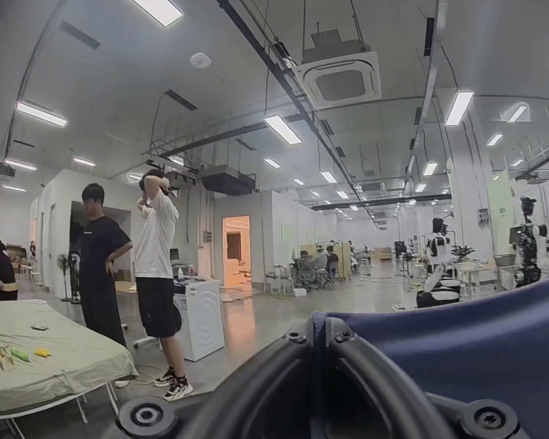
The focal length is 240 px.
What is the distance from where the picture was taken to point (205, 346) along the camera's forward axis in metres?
2.418

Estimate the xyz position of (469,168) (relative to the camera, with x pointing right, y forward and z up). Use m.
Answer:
(4.820, 4.564, 1.321)

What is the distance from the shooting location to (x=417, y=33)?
10.739 feet

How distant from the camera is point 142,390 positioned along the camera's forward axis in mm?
1523

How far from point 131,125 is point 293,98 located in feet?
20.497

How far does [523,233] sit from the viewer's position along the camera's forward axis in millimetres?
1455

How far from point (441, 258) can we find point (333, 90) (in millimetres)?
3011

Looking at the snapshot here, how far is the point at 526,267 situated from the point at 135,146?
10.983 m

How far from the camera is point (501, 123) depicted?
499.9cm

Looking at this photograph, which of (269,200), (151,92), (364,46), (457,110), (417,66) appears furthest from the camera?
(269,200)

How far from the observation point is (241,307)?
201.40 inches

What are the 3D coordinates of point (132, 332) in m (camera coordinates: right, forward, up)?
(-2.155, 2.951, -1.613)

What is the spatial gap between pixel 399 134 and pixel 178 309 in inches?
325.62

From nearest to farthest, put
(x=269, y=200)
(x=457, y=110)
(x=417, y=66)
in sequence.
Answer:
(x=457, y=110)
(x=417, y=66)
(x=269, y=200)

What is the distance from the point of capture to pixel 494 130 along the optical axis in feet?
17.814

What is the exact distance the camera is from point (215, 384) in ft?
5.905

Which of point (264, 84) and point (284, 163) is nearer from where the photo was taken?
point (264, 84)

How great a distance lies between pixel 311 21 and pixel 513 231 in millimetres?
4764

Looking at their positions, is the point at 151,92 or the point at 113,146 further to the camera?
the point at 113,146

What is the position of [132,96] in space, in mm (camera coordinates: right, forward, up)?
(-4183, 5617, 3392)

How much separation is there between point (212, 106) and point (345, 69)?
4.965 meters

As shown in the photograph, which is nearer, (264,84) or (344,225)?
(264,84)

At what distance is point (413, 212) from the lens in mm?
7016
